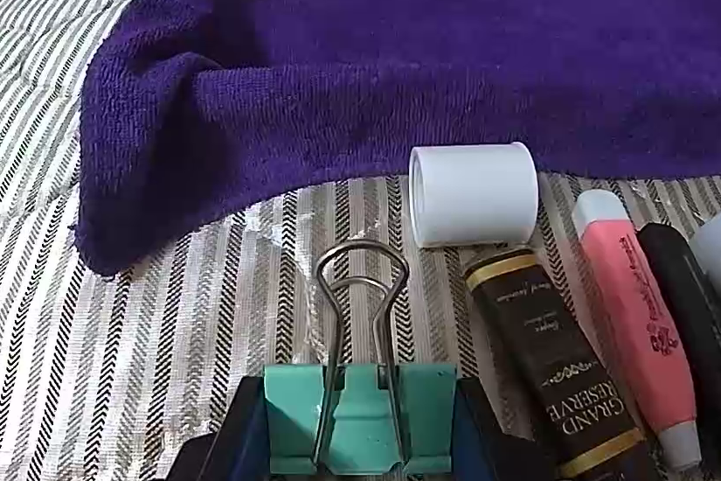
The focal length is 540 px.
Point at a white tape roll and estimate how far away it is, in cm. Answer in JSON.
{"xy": [473, 194], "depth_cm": 13.5}
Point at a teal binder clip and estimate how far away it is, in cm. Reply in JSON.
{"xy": [359, 420], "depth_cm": 11.0}
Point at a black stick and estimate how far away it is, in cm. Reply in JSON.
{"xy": [704, 341], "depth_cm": 12.3}
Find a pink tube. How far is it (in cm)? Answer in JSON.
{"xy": [634, 324], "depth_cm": 12.8}
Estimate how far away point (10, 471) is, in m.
0.110
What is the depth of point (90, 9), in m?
0.246
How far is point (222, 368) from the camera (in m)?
0.131
